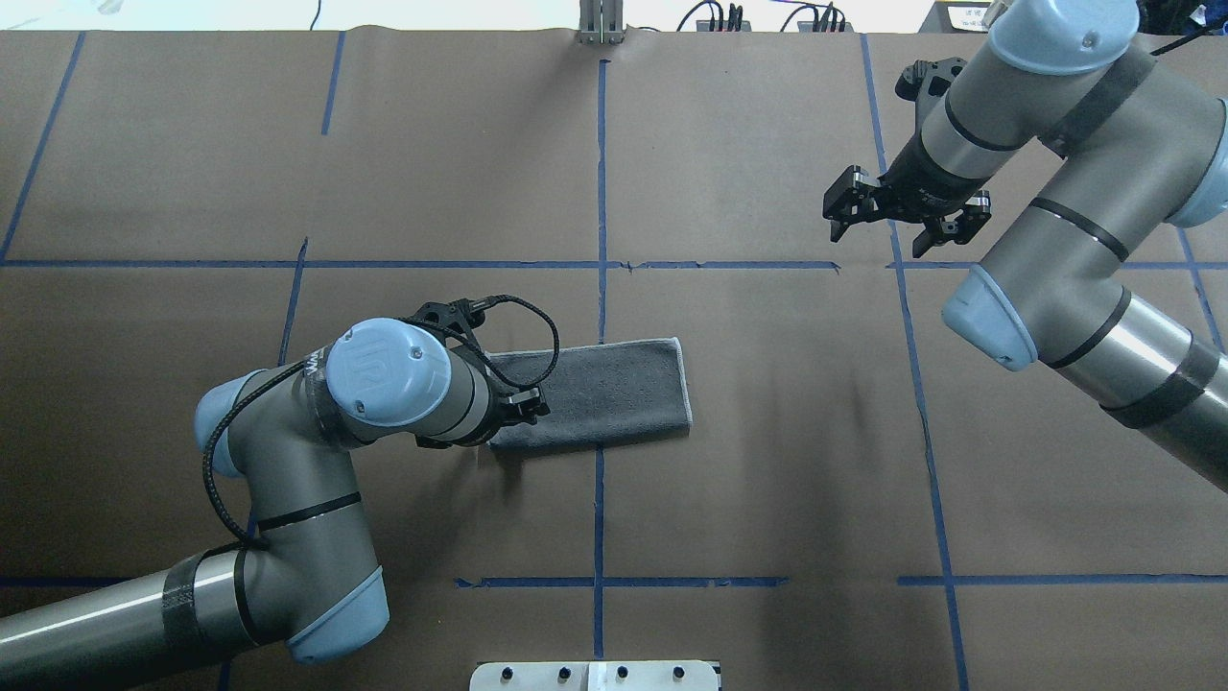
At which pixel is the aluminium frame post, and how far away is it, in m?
(601, 21), 0.990 m
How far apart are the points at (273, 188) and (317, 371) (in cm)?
55.7
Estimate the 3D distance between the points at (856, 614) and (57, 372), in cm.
100.0
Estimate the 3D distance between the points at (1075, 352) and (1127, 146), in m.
0.141
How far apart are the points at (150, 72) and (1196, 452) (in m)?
1.316
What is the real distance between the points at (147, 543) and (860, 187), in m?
0.862
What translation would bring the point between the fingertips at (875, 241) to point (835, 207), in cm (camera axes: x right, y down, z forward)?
-6.5, -2.3, -6.5
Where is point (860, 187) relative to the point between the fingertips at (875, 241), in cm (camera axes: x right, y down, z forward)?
-5.2, -3.6, -9.6
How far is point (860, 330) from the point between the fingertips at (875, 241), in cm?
16.4
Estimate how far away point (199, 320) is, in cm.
86.1
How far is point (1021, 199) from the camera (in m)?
0.938
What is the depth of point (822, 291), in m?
0.889
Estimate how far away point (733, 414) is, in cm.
82.6
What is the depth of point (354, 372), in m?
0.475
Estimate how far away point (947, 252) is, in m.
0.909
